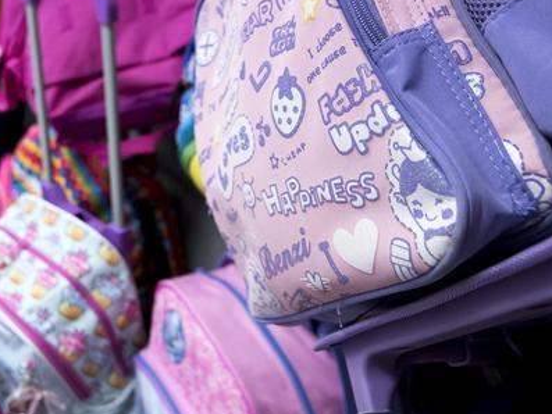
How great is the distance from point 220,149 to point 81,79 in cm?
44

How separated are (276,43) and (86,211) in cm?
58

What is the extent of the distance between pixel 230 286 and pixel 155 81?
31 centimetres

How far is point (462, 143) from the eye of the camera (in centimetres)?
41

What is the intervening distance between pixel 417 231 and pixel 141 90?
2.01 feet

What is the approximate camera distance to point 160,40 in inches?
37.1

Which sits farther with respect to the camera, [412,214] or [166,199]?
[166,199]

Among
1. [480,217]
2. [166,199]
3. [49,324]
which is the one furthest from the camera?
[166,199]

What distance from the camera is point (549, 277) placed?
40 centimetres

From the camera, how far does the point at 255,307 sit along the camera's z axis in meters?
0.58

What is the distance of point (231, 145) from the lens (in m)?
0.54

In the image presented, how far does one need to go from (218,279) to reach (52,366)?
256 millimetres

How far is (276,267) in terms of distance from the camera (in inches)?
19.8

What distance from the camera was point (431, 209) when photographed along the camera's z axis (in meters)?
0.40

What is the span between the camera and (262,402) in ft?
2.35

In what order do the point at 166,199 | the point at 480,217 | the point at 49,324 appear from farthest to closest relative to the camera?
the point at 166,199, the point at 49,324, the point at 480,217

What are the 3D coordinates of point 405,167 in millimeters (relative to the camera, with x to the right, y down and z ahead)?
(65, -24, 411)

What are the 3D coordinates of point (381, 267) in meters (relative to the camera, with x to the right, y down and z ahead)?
(0.05, 0.03, 0.43)

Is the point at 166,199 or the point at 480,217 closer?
the point at 480,217

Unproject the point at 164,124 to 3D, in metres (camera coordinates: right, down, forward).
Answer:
(-0.18, -0.13, 1.04)

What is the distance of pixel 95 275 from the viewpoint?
87cm

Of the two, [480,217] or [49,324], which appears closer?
[480,217]

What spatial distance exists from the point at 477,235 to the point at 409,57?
11cm
